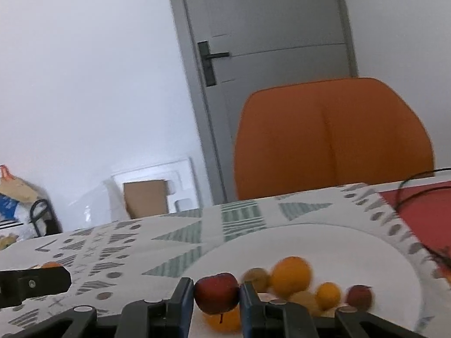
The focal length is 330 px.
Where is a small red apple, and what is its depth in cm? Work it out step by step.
Pixel: (215, 293)
Endpoints: (212, 275), (221, 313)
Size in pixels = √((221 − 212)² + (313 − 275)²) = 39 px
Actual size ≈ 1.6 cm
Distance from the camera = focal length × actual size / size in pixels = 330 × 1.6 / 39 = 13.5 cm
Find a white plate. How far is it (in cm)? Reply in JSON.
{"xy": [343, 256], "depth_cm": 29.1}
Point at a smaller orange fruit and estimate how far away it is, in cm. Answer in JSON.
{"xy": [329, 295], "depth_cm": 24.5}
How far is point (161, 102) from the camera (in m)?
1.609
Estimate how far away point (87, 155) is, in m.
1.726
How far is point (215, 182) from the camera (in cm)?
175.2
